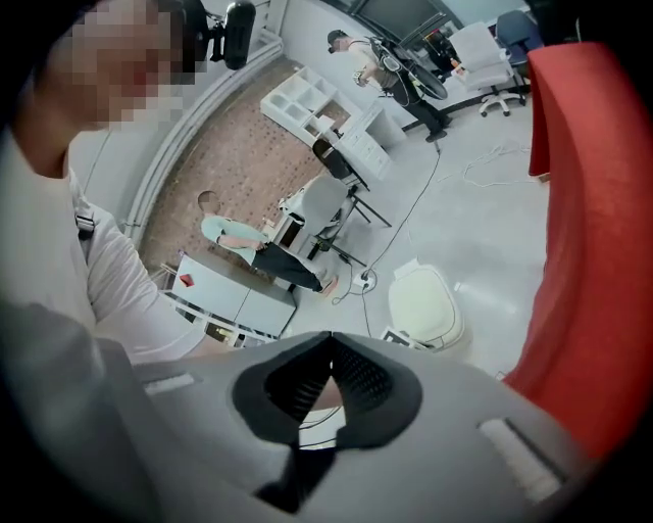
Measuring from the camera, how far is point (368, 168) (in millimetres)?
1733

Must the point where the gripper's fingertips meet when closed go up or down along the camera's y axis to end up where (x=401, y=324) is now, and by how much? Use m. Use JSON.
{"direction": "down", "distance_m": 0.181}

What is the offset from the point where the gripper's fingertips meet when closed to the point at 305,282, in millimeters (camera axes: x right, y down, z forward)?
(-251, 196, 1450)

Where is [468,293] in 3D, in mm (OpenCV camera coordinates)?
(683, 175, 598)

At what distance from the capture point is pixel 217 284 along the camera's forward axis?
1496 millimetres

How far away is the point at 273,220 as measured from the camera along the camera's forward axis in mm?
2113

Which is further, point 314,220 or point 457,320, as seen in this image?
point 314,220

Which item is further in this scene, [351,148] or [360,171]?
[360,171]

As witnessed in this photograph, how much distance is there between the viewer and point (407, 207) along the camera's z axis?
1.246 metres

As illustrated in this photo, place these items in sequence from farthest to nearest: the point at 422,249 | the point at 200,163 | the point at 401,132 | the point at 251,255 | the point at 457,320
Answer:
the point at 401,132, the point at 200,163, the point at 251,255, the point at 422,249, the point at 457,320

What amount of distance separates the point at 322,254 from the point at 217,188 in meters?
1.755

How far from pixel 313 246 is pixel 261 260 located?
3.783 feet

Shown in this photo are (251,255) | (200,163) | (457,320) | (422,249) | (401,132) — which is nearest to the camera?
(457,320)

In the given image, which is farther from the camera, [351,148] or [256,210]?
[256,210]

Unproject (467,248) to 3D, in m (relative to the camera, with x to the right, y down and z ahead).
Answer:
(0.765, -0.053, 0.689)

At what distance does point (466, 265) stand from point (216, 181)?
8.925 feet

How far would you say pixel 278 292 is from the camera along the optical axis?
2.086 m

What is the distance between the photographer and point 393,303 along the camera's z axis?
542 millimetres

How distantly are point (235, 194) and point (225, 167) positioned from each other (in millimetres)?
412

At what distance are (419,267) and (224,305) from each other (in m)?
1.986

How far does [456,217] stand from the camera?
0.819 meters

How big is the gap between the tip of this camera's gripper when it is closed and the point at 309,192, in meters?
0.941

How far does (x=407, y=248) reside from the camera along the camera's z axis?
1.061m

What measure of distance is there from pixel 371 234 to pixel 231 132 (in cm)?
233.0

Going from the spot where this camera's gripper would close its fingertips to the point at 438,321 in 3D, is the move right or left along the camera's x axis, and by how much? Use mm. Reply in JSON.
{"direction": "right", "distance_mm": 330}

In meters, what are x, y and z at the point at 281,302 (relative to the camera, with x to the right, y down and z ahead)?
(-0.624, 0.562, 1.843)

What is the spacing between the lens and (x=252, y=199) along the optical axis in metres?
1.934
